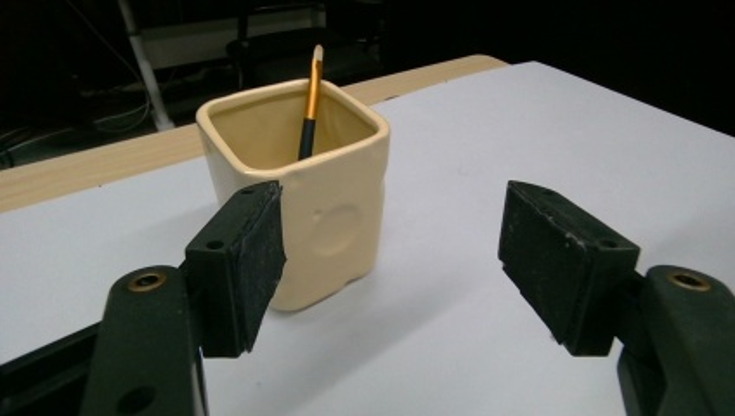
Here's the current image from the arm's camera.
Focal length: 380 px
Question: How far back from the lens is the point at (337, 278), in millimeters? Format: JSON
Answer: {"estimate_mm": 230}

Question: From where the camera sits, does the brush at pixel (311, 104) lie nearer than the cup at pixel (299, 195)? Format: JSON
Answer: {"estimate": false}

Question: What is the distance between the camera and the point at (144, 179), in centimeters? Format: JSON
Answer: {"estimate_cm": 32.6}

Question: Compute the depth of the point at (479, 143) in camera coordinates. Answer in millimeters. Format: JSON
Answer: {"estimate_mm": 393}

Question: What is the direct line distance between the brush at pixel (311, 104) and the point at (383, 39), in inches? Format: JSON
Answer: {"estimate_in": 43.0}

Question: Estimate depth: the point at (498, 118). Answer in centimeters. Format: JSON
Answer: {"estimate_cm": 43.3}

